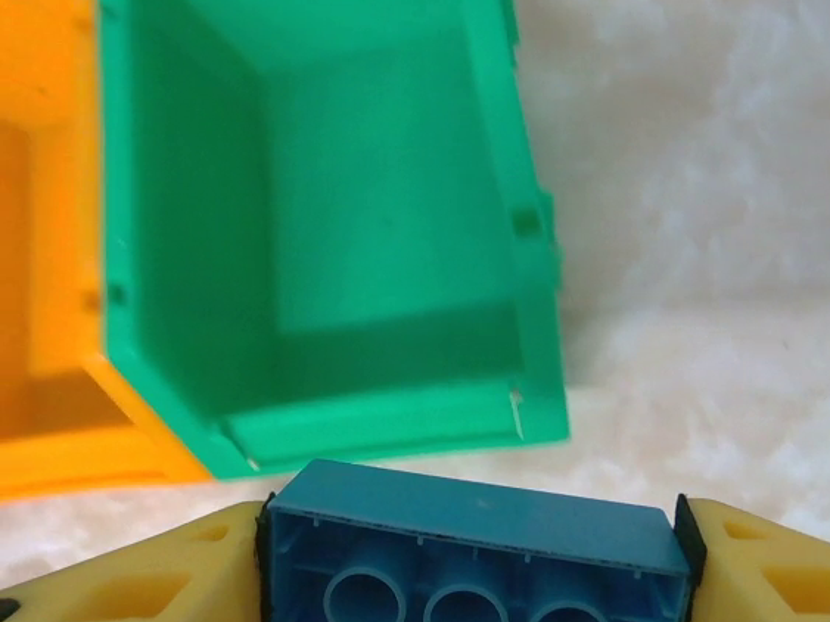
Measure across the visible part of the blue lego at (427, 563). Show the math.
True span ≈ 5.7 cm
Edge pixels: (269, 563), (686, 563)
Apparent span = 686 - 269 = 417 px
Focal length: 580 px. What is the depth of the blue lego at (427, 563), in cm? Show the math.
Distance from the camera = focal length × true span / apparent span = 580 × 5.7 / 417 = 7.9 cm
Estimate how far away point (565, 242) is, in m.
0.217
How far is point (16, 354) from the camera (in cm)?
25.0
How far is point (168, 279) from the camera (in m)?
0.177
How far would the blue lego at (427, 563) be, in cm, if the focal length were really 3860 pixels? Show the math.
Distance from the camera = focal length × true span / apparent span = 3860 × 5.7 / 417 = 52.8 cm
